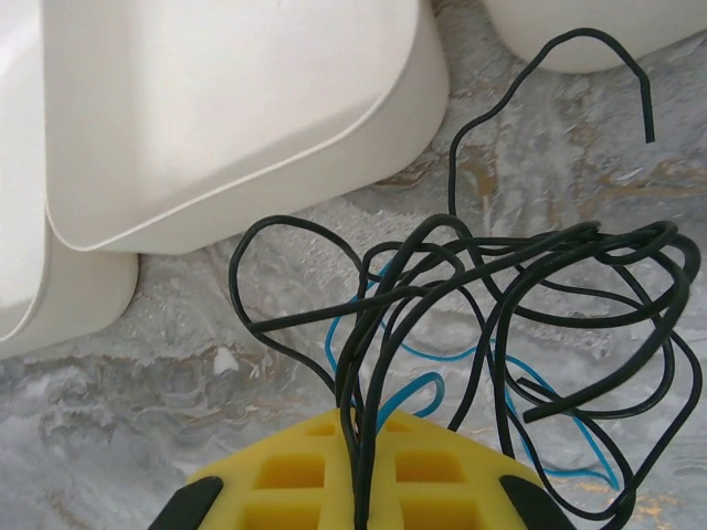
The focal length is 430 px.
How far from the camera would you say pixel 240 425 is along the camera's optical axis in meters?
0.276

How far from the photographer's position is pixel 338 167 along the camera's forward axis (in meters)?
0.203

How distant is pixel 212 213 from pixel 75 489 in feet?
0.924

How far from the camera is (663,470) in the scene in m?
0.174

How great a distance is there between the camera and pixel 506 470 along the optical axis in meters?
0.064

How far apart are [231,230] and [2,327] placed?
298 millimetres

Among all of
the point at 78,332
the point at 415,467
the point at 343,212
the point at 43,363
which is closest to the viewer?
the point at 415,467

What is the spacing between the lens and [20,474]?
381 mm

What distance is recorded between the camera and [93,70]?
0.318 m

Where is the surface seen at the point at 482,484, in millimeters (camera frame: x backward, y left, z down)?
(-61, -18, 31)

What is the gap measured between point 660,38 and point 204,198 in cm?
20.8

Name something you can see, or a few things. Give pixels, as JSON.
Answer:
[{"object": "wiry black cable", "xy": [356, 409]}]

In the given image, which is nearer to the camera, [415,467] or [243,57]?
[415,467]

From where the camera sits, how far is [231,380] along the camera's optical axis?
11.14 inches

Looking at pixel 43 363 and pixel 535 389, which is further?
pixel 43 363

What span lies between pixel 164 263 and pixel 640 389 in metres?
0.308

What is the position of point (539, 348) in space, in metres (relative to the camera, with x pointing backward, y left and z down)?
(-0.201, -0.086, 0.039)

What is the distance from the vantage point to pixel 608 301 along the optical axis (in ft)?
0.623
